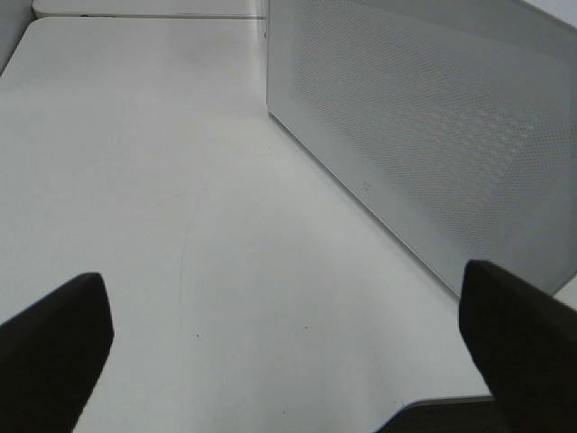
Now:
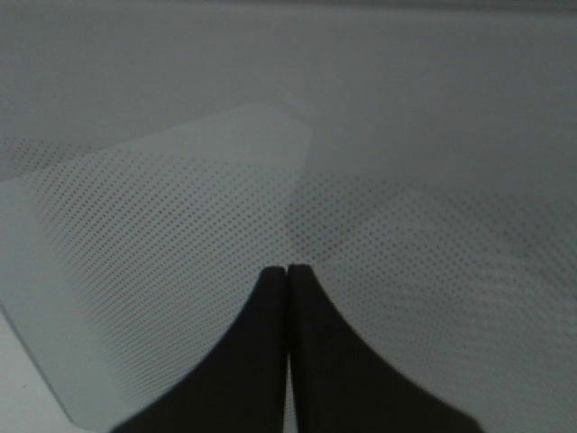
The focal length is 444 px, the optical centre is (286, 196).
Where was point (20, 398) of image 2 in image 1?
[237, 96]
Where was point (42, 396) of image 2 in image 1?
[248, 98]
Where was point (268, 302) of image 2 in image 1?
on the gripper
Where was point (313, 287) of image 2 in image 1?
on the gripper
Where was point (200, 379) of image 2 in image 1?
on the gripper
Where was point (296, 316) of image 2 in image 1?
on the gripper
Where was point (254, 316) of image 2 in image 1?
on the gripper
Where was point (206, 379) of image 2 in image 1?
on the gripper
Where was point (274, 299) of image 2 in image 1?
on the gripper
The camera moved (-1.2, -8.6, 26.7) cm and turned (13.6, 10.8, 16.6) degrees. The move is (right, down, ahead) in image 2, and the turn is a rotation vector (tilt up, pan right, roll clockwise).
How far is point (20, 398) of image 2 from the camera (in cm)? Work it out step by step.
In image 1: (237, 96)
Lens distortion: small
Without the rotation = (237, 96) rotated by (-13.6, -10.8, -16.6) degrees = (140, 231)
Parallax in y = 231 - 398 = -167 px
Pixels from centre = 231 - 196 = 35 px
Depth = (focal length · move down - pixels from centre · move ahead) / parallax = (444 · (-8.6) - 35 · 26.7) / (-167) = (-3818.4 - 934.5) / (-167) = -4752.9 / (-167) = 28.5 cm
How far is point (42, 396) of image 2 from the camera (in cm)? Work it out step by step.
In image 1: (248, 98)
Lens distortion: small
Without the rotation = (248, 98) rotated by (-13.6, -10.8, -16.6) degrees = (152, 230)
Parallax in y = 230 - 396 = -166 px
Pixels from centre = 230 - 196 = 34 px
Depth = (focal length · move down - pixels from centre · move ahead) / parallax = (444 · (-8.6) - 34 · 26.7) / (-166) = (-3818.4 - 907.8) / (-166) = -4726.2 / (-166) = 28.5 cm
